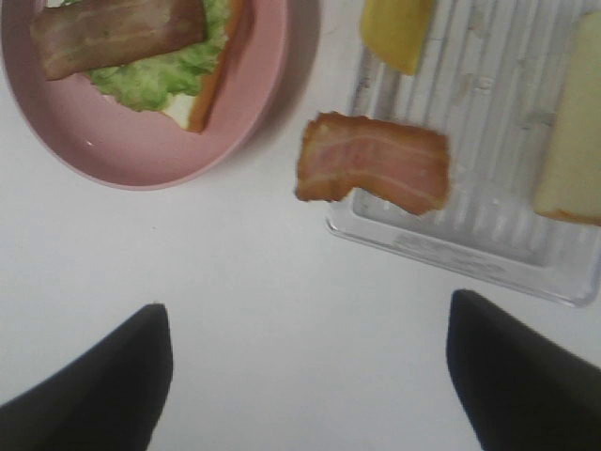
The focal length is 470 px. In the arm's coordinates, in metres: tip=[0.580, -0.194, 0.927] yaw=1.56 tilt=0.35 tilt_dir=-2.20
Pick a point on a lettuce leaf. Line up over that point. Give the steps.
Lettuce leaf: pixel (145, 84)
Spot straight below the gripper: (377, 214)
Offset right in the picture ≈ -0.148 m
Offset up in the picture ≈ 0.078 m
Picture right, in the arm's axes = (cos(yaw), sin(yaw)) = (cos(1.56), sin(1.56)) = (0.011, 1.000)
Picture up, in the arm's axes = (-sin(yaw), cos(yaw)) = (-1.000, 0.011)
Move = offset right × picture right + offset up × picture up = -0.148 × (0.011, 1.000) + 0.078 × (-1.000, 0.011) = (-0.080, -0.147) m
New position = tip + move = (0.580, -0.194) + (-0.080, -0.147) = (0.500, -0.341) m
Distance to move = √((-0.080)² + (-0.147)²) = 0.167 m
Lined up before the move (within 0.02 m)? 0.167 ≥ 0.02, so no
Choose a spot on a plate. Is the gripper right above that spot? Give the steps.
Plate: pixel (117, 146)
Spot straight below the gripper: (377, 214)
Offset right in the picture ≈ -0.181 m
Offset up in the picture ≈ 0.038 m
Picture right, in the arm's axes = (cos(yaw), sin(yaw)) = (cos(1.56), sin(1.56)) = (0.011, 1.000)
Picture up, in the arm's axes = (-sin(yaw), cos(yaw)) = (-1.000, 0.011)
Move = offset right × picture right + offset up × picture up = -0.181 × (0.011, 1.000) + 0.038 × (-1.000, 0.011) = (-0.040, -0.181) m
New position = tip + move = (0.580, -0.194) + (-0.040, -0.181) = (0.540, -0.375) m
Distance to move = √((-0.040)² + (-0.181)²) = 0.185 m
Lined up (within 0.02 m)? 0.185 ≥ 0.02, so no
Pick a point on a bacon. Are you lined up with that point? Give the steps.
Bacon: pixel (397, 162)
Spot straight below the gripper: (377, 214)
Offset right in the picture ≈ 0.012 m
Offset up in the picture ≈ 0.033 m
Picture right, in the arm's axes = (cos(yaw), sin(yaw)) = (cos(1.56), sin(1.56)) = (0.011, 1.000)
Picture up, in the arm's axes = (-sin(yaw), cos(yaw)) = (-1.000, 0.011)
Move = offset right × picture right + offset up × picture up = 0.012 × (0.011, 1.000) + 0.033 × (-1.000, 0.011) = (-0.033, 0.012) m
New position = tip + move = (0.580, -0.194) + (-0.033, 0.012) = (0.547, -0.182) m
Distance to move = √((-0.033)² + 0.012²) = 0.035 m
Lined up (within 0.02 m)? 0.035 ≥ 0.02, so no
